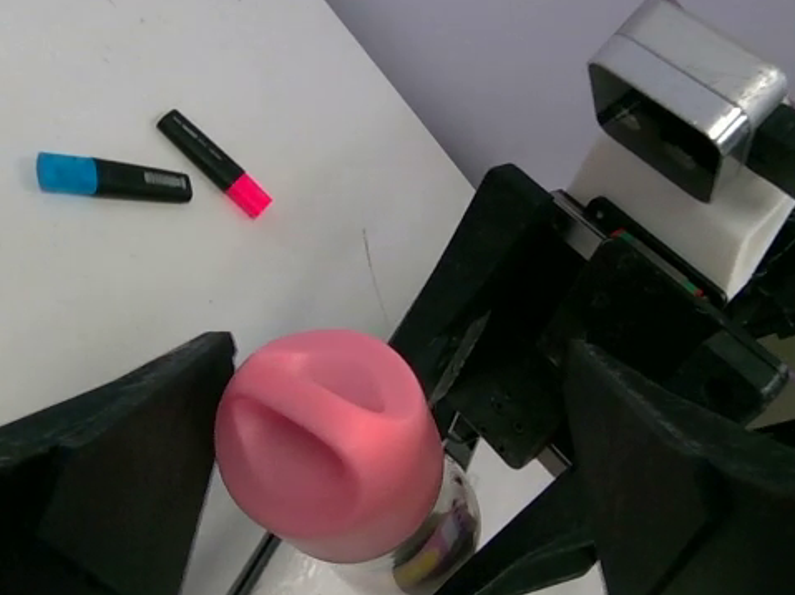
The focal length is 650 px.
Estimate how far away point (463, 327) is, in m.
0.21
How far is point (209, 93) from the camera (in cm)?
56.2
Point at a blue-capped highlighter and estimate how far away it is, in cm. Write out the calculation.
Pixel: (62, 173)
Edge pixels: (37, 171), (189, 188)
Apparent size = sqrt((189 - 37)^2 + (188 - 171)^2) = 153 px
Actual size: about 10.1 cm
Distance from the camera = focal length * actual size / apparent size = 650 * 10.1 / 153 = 42.9 cm
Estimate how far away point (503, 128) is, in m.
0.80
